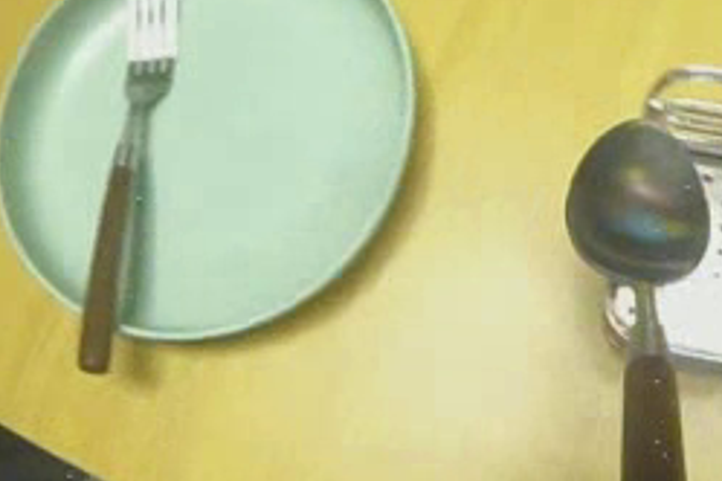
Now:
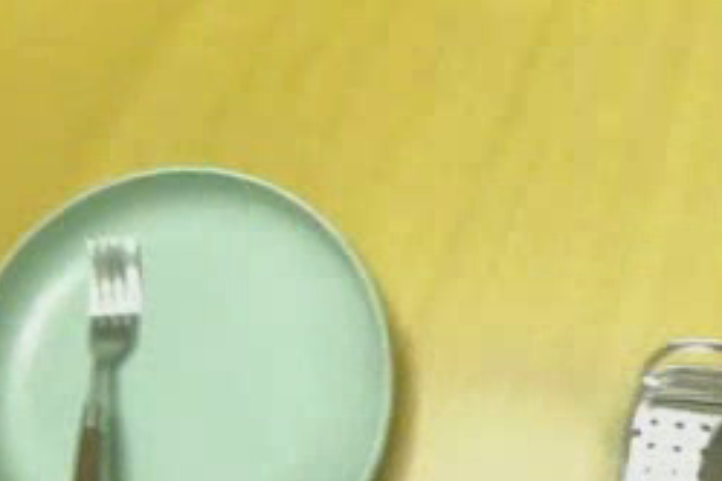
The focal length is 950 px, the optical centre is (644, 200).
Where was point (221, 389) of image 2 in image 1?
[250, 129]
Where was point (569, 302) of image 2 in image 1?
[587, 56]
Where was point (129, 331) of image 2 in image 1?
[164, 75]
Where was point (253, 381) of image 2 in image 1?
[281, 120]
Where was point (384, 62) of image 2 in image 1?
out of view
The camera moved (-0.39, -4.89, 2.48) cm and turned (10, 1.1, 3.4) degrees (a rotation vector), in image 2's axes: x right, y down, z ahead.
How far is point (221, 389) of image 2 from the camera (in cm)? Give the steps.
In image 1: (250, 129)
Lens distortion: too large to triangulate
Depth ~ 37.0 cm
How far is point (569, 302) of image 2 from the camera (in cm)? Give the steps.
In image 1: (587, 56)
Lens distortion: too large to triangulate
Depth ~ 40.8 cm
